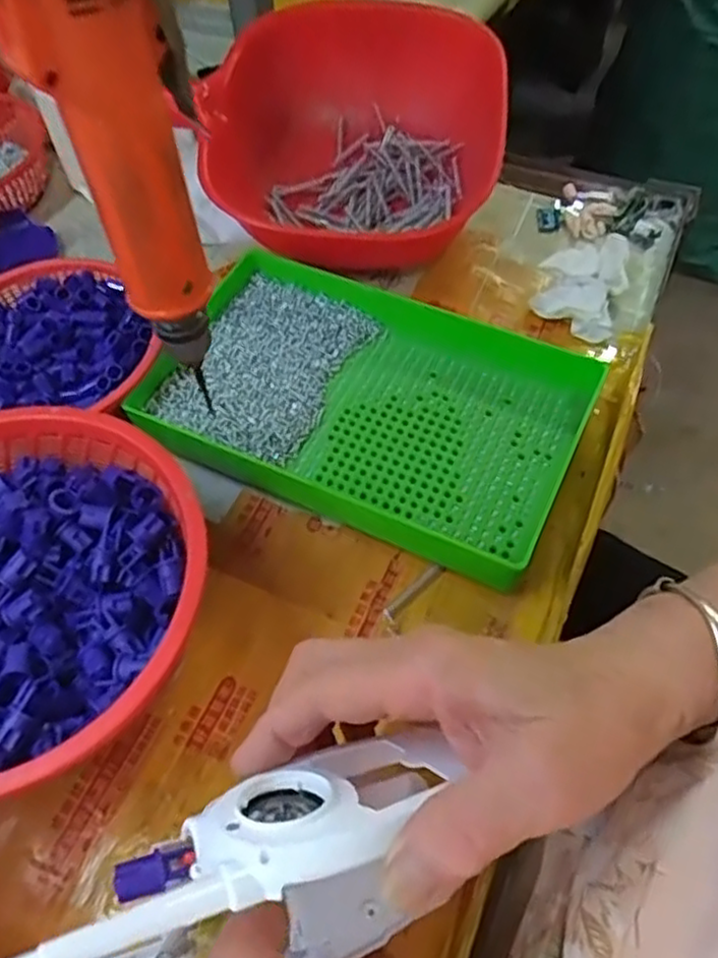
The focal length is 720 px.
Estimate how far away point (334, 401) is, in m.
0.404
